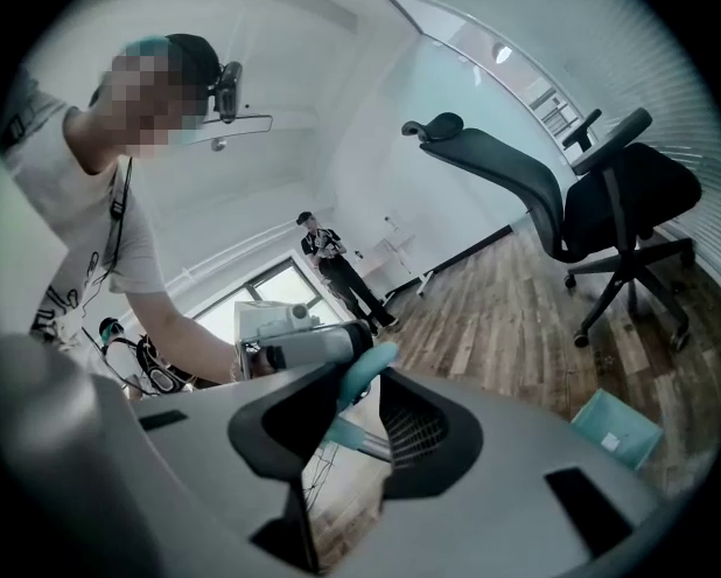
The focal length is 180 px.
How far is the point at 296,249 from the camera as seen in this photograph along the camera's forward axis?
2.855 meters

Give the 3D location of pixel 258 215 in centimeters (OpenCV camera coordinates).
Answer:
(-169.4, -120.8, 254.5)

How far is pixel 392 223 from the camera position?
249.6cm

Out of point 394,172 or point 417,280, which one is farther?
point 417,280

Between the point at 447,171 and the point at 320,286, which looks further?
the point at 320,286

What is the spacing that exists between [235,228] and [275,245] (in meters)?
0.706

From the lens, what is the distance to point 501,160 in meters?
0.444

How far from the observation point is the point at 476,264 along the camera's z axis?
1743mm

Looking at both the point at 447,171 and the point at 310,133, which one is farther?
the point at 310,133

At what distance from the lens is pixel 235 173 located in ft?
7.133

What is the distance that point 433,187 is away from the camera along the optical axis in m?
1.861

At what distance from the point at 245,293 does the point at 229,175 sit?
1.941 metres

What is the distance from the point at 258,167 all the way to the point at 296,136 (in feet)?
2.843

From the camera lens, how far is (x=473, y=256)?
6.536 feet

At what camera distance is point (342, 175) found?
251.2 centimetres

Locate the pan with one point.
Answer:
(616,431)

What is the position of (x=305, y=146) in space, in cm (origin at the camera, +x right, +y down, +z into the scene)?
(-100.7, -256.8, 257.0)

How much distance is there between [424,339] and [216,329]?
2.809 meters

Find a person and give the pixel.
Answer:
(337, 274)
